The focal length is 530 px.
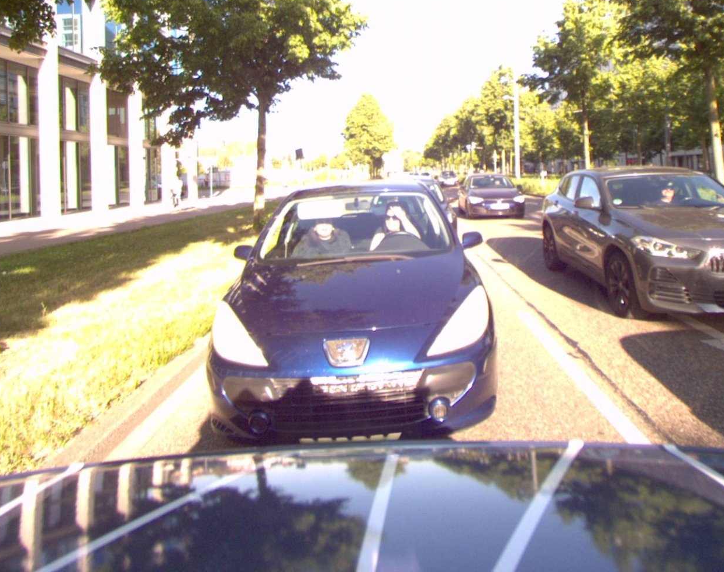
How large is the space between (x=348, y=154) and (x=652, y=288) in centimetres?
5017

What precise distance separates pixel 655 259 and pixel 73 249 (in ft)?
44.8

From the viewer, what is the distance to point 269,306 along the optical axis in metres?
3.41

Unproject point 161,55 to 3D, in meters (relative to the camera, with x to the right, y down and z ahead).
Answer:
(-5.13, -5.87, 13.12)

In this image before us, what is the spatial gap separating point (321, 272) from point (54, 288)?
5.69 meters

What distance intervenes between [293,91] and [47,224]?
1132 cm

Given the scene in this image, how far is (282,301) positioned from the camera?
11.4ft

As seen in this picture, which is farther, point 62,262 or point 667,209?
point 62,262

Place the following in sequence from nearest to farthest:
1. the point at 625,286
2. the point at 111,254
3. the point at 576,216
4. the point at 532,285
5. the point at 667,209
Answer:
the point at 625,286 → the point at 576,216 → the point at 667,209 → the point at 532,285 → the point at 111,254

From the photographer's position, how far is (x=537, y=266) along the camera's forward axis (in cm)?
892

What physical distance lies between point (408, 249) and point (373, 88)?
61.5m

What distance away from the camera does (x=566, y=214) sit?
22.9ft

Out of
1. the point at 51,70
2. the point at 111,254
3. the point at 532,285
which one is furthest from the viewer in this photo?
the point at 51,70

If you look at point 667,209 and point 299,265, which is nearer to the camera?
point 299,265

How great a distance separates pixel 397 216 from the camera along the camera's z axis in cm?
434

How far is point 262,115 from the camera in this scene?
14167 mm

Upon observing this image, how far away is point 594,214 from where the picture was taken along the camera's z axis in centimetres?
607

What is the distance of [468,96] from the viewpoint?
60454 millimetres

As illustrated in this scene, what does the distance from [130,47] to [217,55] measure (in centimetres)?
197

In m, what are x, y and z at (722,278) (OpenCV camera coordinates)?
(3.12, -0.06, 4.47)

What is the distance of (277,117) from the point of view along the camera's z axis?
14.1 m

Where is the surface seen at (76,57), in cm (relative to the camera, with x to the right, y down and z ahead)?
(-1298, -1041, 2357)

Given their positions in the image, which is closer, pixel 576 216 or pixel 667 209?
pixel 576 216
